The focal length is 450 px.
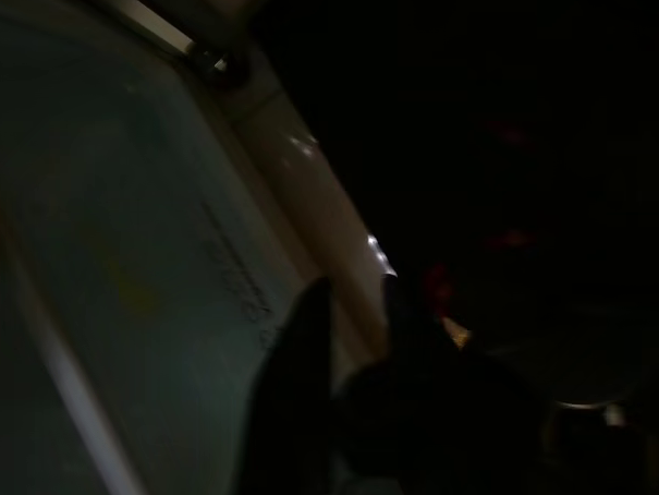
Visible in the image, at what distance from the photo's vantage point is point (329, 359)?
7.4 cm

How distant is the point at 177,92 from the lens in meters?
0.371

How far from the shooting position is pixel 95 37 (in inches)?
11.70

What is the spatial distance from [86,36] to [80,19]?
0.014 metres

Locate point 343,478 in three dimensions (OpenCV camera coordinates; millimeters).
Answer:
(3, 43, 83)

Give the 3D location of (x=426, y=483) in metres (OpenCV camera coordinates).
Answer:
(0.014, 0.034, 0.064)

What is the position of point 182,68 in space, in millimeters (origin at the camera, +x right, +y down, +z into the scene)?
(-128, -157, 385)

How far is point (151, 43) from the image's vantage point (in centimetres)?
34.8

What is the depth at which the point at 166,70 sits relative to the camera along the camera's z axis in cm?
36.3

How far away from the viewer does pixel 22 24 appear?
255 millimetres

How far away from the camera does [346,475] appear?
83 millimetres

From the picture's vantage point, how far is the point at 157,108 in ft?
1.218

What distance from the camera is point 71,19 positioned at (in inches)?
10.76
